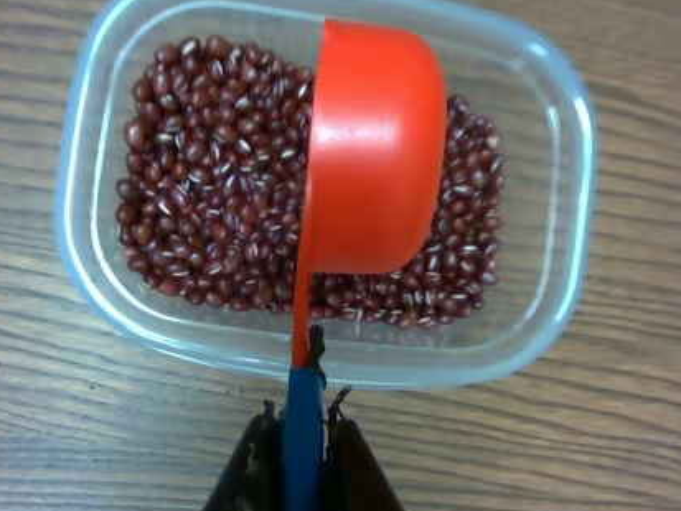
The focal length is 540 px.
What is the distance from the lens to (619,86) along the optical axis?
25.6cm

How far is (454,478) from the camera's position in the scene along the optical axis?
0.783ft

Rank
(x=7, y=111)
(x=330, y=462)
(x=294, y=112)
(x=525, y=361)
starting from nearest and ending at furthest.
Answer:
(x=330, y=462), (x=525, y=361), (x=294, y=112), (x=7, y=111)

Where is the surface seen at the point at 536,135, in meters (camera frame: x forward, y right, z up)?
(0.208, 0.075, 0.046)

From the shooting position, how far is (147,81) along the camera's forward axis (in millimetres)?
168

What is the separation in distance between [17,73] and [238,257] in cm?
12.3

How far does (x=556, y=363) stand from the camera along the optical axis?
248mm

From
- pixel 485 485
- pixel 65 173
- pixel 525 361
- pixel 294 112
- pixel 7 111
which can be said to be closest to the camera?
pixel 65 173

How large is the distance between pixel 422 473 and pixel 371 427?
31 mm

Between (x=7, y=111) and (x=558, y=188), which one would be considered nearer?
(x=558, y=188)

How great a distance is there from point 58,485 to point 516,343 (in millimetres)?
184

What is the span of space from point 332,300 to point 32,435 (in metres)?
0.132

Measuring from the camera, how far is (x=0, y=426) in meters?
0.206

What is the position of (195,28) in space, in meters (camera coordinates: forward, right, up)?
(0.166, -0.046, 0.071)

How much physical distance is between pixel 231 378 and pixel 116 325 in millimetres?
85

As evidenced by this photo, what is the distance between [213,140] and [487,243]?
0.347 ft

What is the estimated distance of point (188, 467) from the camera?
8.61 inches

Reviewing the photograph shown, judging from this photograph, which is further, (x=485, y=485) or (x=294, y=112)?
(x=485, y=485)

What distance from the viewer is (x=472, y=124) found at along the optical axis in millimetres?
203

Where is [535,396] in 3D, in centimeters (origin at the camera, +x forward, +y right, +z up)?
(24.6, 8.8, -6.4)

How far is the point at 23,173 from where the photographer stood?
0.209 m

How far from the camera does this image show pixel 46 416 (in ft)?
0.686

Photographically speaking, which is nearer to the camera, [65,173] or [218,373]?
[65,173]
